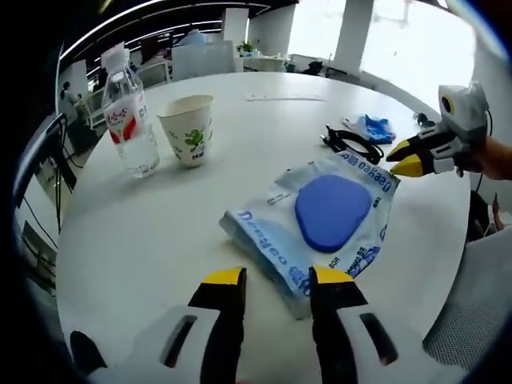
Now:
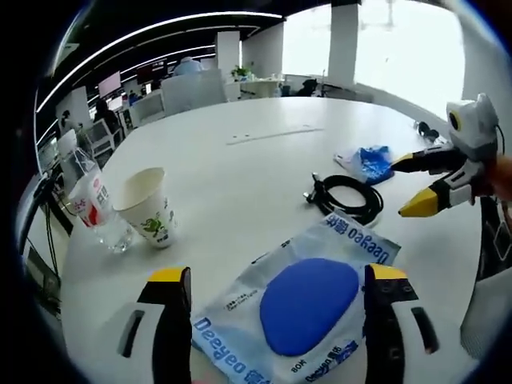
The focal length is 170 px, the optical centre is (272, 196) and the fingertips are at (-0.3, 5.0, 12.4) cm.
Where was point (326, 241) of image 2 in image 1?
[342, 167]
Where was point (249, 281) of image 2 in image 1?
[284, 185]
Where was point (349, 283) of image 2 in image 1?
[363, 199]
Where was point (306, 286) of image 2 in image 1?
[331, 193]
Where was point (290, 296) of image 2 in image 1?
[319, 199]
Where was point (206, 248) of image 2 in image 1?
[240, 165]
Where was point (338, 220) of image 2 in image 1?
[350, 155]
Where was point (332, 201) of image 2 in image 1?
[343, 145]
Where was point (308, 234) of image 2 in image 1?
[328, 160]
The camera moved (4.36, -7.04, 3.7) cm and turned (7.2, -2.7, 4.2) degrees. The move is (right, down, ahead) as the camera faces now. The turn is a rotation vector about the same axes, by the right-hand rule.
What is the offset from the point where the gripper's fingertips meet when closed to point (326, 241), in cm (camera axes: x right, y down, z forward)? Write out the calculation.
Match in image 1: (342, 167)
Lens distortion: too large to triangulate
Estimated depth: about 18.3 cm
Right of the camera: about 6.2 cm
Down from the camera: about 5.1 cm
From the fingertips = (right, down, depth) - fingertips = (6.2, 5.1, 18.3) - (-0.3, 5.0, 12.4) = (6.5, 0.1, 5.9) cm
Is that point where the fingertips would close? no
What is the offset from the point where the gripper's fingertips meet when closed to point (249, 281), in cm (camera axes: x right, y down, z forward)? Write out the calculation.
Match in image 1: (284, 185)
Lens distortion: too large to triangulate
Estimated depth: about 14.6 cm
Right of the camera: about -2.2 cm
Down from the camera: about 8.0 cm
From the fingertips = (right, down, depth) - fingertips = (-2.2, 8.0, 14.6) - (-0.3, 5.0, 12.4) = (-1.9, 3.0, 2.2) cm
Is that point where the fingertips would close? no
